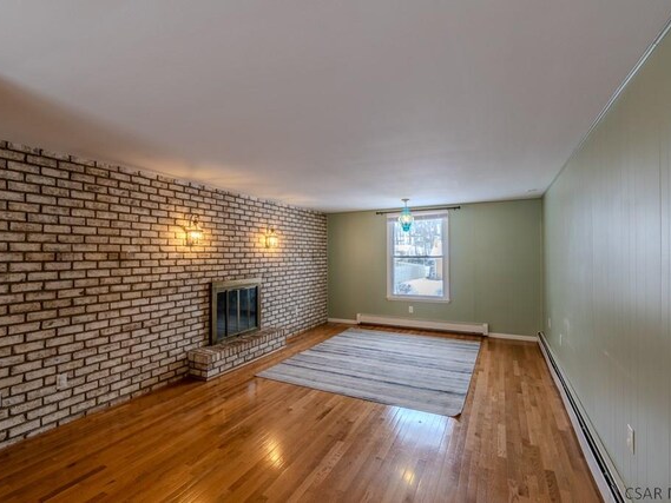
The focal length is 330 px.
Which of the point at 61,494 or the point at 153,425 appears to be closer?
the point at 61,494

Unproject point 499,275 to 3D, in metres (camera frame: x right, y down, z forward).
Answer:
(2.80, 0.40, 5.73)

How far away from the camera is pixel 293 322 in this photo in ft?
19.6

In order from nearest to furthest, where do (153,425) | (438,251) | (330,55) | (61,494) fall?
(330,55), (61,494), (153,425), (438,251)

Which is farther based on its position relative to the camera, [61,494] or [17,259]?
[17,259]

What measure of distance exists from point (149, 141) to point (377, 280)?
16.4 feet

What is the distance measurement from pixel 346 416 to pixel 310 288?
3.66 meters

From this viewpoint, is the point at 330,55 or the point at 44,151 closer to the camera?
the point at 330,55

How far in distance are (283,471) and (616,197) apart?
2.72m

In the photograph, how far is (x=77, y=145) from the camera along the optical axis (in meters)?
2.62

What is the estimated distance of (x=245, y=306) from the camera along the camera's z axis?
4853mm

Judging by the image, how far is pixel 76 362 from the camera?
289cm

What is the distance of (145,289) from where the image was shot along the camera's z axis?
349cm

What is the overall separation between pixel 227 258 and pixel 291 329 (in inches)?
80.4

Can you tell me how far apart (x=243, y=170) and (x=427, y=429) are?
3027mm

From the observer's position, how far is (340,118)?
2166 mm

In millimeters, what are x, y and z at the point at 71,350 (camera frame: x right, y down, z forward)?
(-2375, 889, 2856)

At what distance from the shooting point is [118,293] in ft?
10.6

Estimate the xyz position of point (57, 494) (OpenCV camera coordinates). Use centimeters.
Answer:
(-174, 152, 198)

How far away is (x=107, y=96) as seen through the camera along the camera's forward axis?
181 centimetres

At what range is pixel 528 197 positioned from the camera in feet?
17.7

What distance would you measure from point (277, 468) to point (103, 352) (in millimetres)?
2099

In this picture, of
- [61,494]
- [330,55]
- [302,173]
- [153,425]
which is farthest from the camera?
[302,173]
